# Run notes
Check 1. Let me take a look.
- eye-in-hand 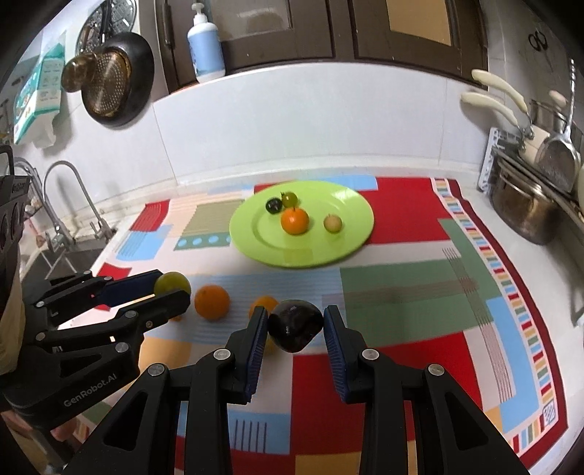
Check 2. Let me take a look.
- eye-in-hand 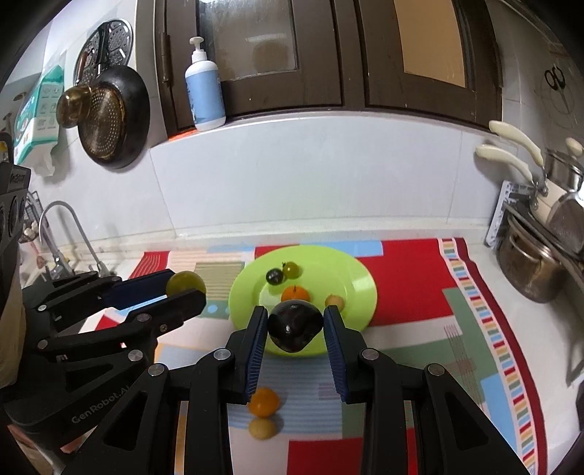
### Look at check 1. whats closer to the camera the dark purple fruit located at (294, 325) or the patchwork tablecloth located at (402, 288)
the dark purple fruit

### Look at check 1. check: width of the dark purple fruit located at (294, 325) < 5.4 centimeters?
yes

